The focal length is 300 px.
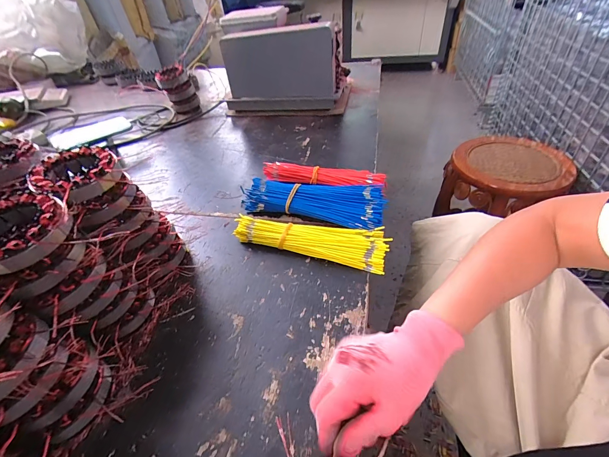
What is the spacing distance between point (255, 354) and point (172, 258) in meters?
0.20

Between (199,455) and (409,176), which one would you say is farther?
(409,176)

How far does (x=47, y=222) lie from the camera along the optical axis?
0.938 ft

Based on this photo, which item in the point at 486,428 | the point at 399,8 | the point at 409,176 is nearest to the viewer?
the point at 486,428

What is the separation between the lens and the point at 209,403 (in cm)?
32.7

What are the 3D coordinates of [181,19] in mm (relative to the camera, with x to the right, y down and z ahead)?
(-884, -1495, 2163)

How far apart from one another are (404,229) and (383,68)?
1645 mm

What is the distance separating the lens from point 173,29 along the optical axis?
81.95 inches

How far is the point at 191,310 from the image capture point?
1.358 ft

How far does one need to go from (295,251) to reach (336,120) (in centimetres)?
47.4

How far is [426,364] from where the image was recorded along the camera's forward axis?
258 mm

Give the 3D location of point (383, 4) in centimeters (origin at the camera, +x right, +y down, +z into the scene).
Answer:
(57.4, -163.7, 220.2)

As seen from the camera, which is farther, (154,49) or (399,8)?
(399,8)

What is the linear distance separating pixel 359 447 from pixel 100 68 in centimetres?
153.7

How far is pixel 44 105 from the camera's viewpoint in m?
1.04

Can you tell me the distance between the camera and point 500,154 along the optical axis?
3.056ft

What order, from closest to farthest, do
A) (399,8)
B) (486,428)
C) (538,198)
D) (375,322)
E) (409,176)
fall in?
(486,428)
(538,198)
(375,322)
(409,176)
(399,8)

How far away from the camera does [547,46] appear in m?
1.02

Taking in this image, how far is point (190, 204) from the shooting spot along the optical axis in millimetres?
587

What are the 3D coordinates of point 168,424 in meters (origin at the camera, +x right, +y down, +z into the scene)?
(-0.142, 0.205, 0.317)

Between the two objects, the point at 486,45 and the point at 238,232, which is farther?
the point at 486,45

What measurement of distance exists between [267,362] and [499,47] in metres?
1.93

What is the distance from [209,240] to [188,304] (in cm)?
12.2
